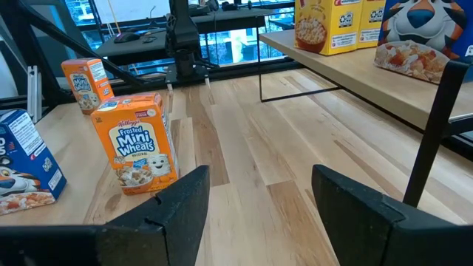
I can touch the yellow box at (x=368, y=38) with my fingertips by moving 14.2 cm right, 6.2 cm up and 21.4 cm forward.
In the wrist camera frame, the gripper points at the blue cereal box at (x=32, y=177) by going down.
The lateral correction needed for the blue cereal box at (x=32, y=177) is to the left.
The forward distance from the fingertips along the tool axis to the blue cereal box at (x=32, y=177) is 15.7 cm.
